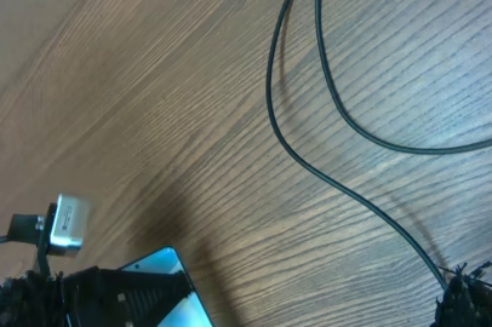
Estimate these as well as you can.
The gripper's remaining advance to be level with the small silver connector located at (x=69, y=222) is 6.7 inches.
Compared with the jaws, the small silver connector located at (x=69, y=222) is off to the left.
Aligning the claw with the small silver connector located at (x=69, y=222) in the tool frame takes 5.5 inches to the left and 3.9 inches down.
